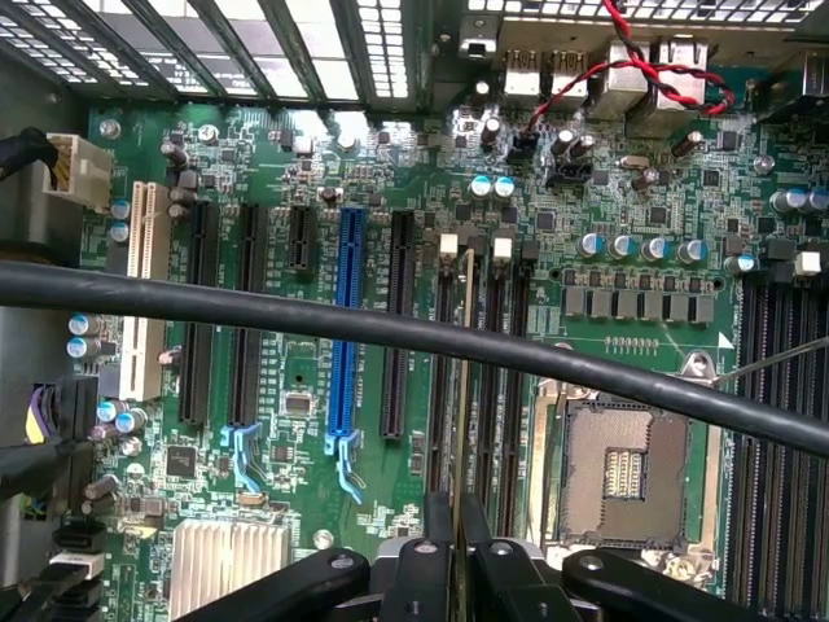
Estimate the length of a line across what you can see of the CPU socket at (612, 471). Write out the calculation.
Real size ≈ 4.9 cm
Edge pixels: (564, 468), (684, 476)
Size in pixels = sqrt((684 - 564)^2 + (476 - 468)^2) = 120 px
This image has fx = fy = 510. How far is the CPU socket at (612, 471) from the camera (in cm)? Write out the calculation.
Depth = focal length * real size / size in pixels = 510 * 4.9 / 120 = 20.8 cm
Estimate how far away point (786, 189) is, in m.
0.207
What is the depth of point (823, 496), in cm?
20.3
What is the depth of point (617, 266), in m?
0.209
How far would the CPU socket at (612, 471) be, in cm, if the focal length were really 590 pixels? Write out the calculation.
Depth = focal length * real size / size in pixels = 590 * 4.9 / 120 = 24.1 cm
